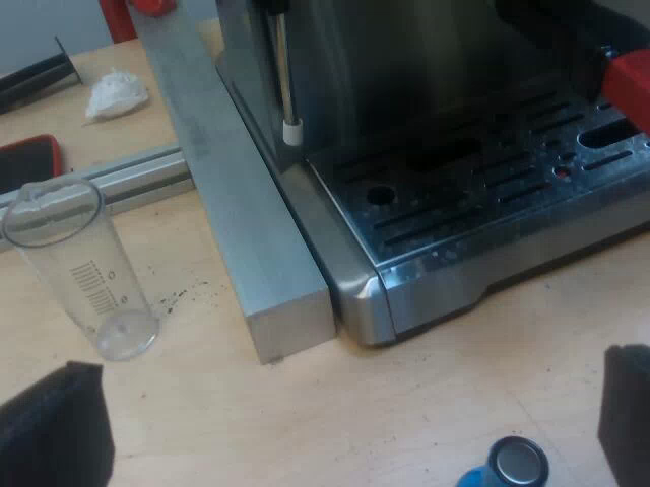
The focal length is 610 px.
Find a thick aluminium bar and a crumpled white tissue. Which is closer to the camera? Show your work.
Thick aluminium bar: at (239, 213), depth ≈ 40.3 cm
Crumpled white tissue: at (115, 93), depth ≈ 56.0 cm
Comparison: 40.3 < 56.0
Closer to the camera: thick aluminium bar
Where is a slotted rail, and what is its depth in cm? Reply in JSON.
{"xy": [132, 175], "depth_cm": 47.5}
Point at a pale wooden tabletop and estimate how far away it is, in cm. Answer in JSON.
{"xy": [427, 406], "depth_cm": 35.5}
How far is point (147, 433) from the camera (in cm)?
36.0
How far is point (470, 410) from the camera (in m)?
0.35
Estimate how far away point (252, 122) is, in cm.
46.4
